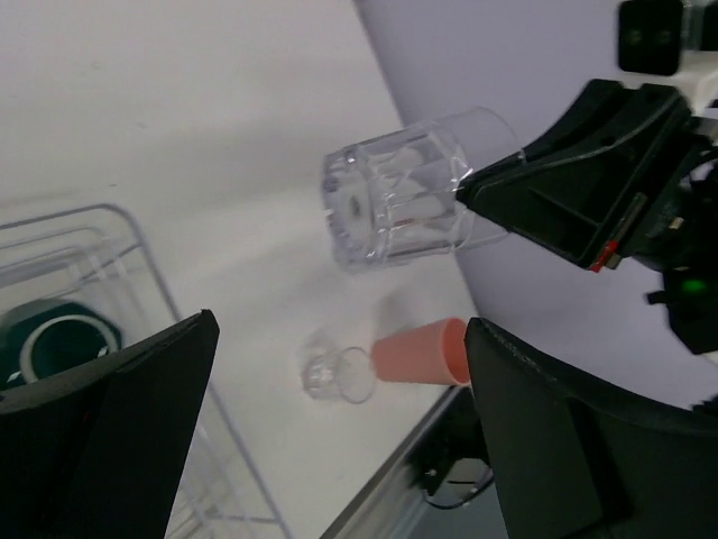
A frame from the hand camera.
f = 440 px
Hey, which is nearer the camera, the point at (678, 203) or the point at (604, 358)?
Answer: The point at (678, 203).
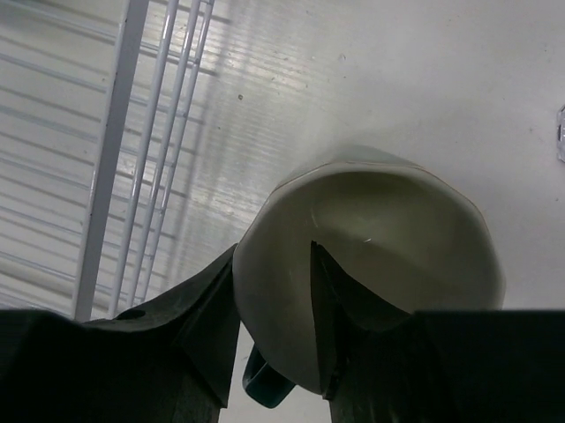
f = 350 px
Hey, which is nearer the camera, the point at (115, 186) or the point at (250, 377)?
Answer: The point at (250, 377).
